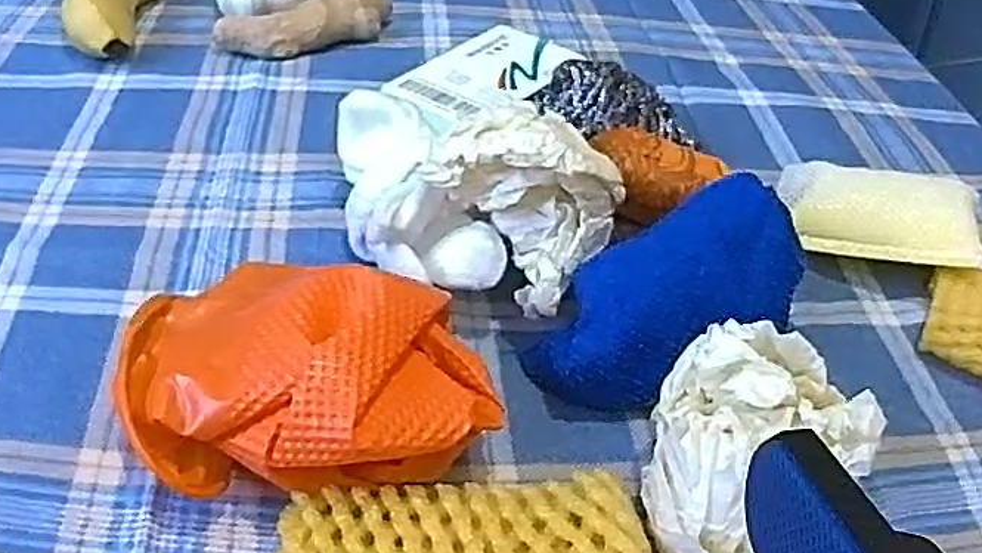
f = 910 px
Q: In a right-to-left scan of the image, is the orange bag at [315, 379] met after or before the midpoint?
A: after
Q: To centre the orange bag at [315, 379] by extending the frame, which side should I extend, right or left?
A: left
